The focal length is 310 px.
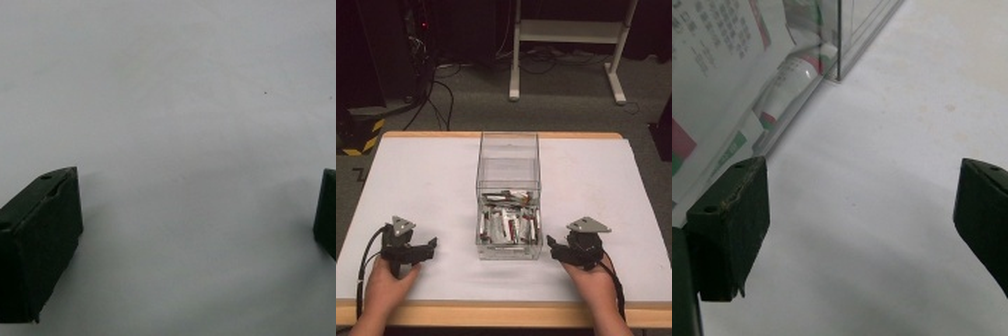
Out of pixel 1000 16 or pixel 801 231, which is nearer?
pixel 801 231

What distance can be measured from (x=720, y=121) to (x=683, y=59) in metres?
0.027

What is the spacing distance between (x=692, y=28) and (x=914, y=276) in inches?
4.48

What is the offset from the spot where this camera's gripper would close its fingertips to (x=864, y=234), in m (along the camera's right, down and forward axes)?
(0.003, 0.022, 0.018)

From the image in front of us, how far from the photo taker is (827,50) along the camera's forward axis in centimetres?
16.4

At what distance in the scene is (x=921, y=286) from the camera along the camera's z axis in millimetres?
119

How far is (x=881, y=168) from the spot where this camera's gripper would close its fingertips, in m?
0.039

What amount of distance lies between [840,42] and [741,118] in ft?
0.247

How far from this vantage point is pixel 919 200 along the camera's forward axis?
5.48 inches

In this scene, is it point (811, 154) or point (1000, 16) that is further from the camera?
point (1000, 16)

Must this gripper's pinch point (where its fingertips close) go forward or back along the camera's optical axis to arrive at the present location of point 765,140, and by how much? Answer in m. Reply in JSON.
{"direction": "forward", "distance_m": 0.027}

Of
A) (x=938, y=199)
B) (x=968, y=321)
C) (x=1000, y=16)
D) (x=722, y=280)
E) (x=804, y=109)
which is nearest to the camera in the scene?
(x=722, y=280)

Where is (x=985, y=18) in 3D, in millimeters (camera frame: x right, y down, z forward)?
(104, -107, 218)

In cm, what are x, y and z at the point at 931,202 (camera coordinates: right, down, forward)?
(4.2, 1.6, 13.9)

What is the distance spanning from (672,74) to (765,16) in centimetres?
4.2

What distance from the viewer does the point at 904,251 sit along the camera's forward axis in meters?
0.127

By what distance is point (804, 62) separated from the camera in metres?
0.161

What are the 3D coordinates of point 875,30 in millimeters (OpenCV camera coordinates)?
(24, -92, 201)

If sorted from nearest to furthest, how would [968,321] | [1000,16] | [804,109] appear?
[968,321]
[804,109]
[1000,16]

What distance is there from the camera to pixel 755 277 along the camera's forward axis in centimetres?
12.0

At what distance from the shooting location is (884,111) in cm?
16.8

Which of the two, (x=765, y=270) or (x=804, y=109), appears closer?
(x=765, y=270)

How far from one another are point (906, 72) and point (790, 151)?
8.9 centimetres

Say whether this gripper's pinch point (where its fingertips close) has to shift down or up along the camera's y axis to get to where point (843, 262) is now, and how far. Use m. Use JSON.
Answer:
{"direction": "down", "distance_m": 0.032}

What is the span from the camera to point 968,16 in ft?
0.720

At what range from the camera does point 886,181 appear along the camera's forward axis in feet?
0.475
